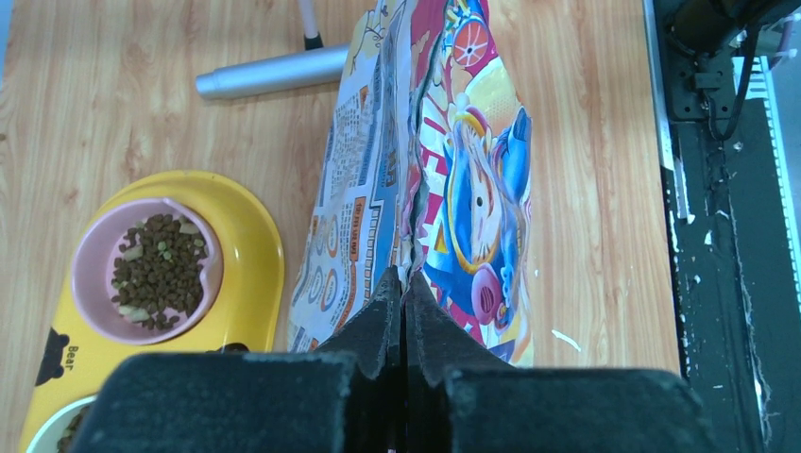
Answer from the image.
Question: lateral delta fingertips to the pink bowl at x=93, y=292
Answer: 28 cm to the left.

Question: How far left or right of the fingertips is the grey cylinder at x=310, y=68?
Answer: 10 cm to the left.

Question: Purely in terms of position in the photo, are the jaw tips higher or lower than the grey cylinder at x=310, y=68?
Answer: Lower.

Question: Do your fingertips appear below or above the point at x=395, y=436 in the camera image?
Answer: Above.

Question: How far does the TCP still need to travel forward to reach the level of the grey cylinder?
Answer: 30 cm.

